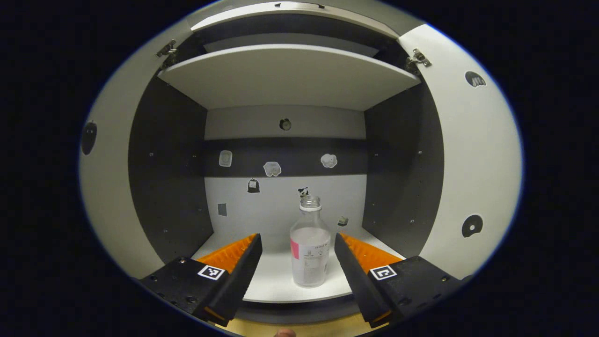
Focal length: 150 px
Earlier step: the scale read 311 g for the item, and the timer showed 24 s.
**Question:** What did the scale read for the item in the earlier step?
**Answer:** 311 g

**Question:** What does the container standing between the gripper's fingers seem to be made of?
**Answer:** It seems to be made of clear glass or plastic.

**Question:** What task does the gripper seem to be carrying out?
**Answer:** It seems to be picking up or placing a bottle in an open cabinet.

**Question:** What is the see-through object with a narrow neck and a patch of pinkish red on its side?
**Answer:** A bottle

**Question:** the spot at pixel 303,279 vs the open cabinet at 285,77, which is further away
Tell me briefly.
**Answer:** The more distant is the open cabinet at 285,77.

